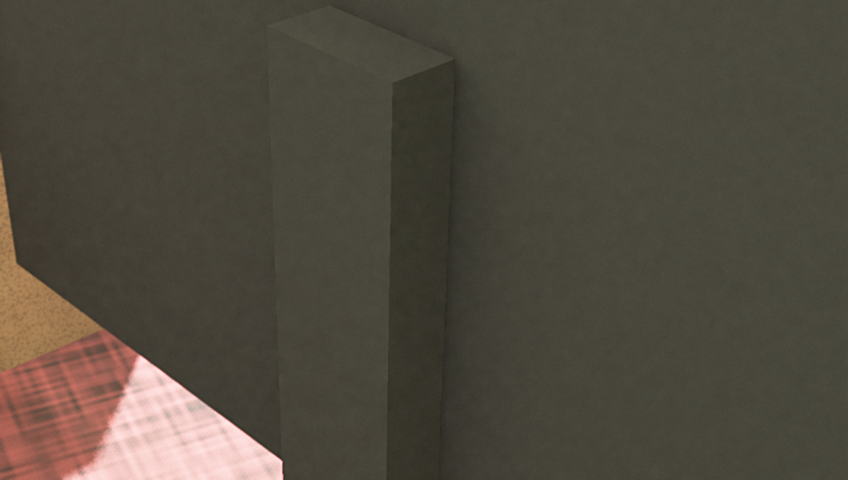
**How far apart are the spot at pixel (x=539, y=453) and the spot at pixel (x=270, y=442) in real space, point to point? Tell me briefly.**
About 158mm apart.

**How far apart are the spot at pixel (x=51, y=266) and the spot at pixel (x=318, y=461) in real space, point to point? Tell me briefly.**
About 227mm apart.

**How far apart are the spot at pixel (x=140, y=39) and the spot at pixel (x=335, y=23) in real space, point to point? Tell me briefly.**
About 132mm apart.

**From where this photo was taken, how far away is the spot at pixel (x=140, y=39)? Tell me briefly.**
528mm.

**Is the spot at pixel (x=335, y=23) more than 1000mm from where the picture was taken?**
No

**For this image, determine the depth of the spot at pixel (x=539, y=453). Tell me briefly.**
Depth: 442mm.

**The spot at pixel (x=318, y=461) or the spot at pixel (x=270, y=442), farther from camera? Tell me briefly.**
The spot at pixel (x=270, y=442) is the more distant one.

**Could you check if the spot at pixel (x=51, y=266) is closer to the camera than 1000mm?**
Yes

